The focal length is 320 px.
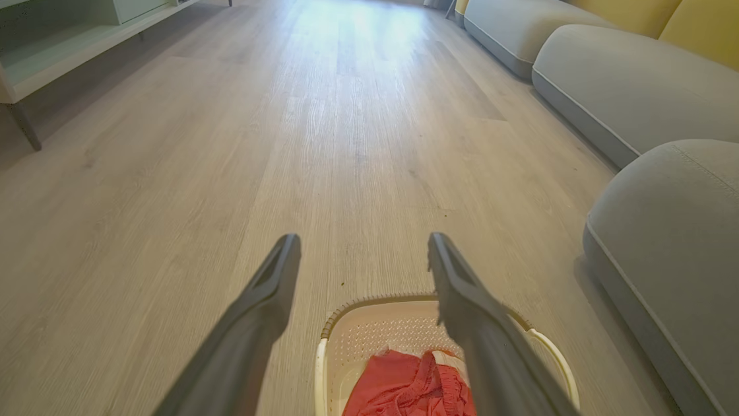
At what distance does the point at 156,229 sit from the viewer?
0.696 meters

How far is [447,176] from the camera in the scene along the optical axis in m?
0.994

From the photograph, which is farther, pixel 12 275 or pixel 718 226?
pixel 12 275

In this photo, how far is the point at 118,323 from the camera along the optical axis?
0.539 metres

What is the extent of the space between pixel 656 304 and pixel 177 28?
2288mm

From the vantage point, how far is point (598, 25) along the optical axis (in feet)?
5.258

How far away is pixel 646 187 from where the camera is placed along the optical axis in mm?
570

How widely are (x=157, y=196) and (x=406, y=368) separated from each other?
68.7 cm

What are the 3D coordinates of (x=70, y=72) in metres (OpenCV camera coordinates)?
(-1.145, -0.520, 1.186)

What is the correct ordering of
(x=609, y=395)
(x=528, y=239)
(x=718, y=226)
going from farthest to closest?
(x=528, y=239) > (x=609, y=395) > (x=718, y=226)

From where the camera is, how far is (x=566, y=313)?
66.4 cm

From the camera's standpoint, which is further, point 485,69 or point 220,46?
point 485,69

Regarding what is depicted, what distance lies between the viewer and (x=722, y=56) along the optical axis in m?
1.302

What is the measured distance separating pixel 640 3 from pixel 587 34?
709 millimetres

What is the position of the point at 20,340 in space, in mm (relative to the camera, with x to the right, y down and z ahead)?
(-566, 215, 496)

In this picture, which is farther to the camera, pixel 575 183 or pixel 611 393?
pixel 575 183

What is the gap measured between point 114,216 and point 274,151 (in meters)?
0.428

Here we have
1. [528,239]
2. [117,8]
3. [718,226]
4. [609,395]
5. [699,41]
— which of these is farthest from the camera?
[699,41]

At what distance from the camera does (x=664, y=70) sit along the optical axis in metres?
1.001

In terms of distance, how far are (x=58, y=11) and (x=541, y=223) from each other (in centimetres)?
168.5

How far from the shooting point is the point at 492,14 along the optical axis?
2.111m

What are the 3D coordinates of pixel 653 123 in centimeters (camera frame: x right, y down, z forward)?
(90.8, -27.0, 98.8)

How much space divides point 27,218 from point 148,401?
538 mm
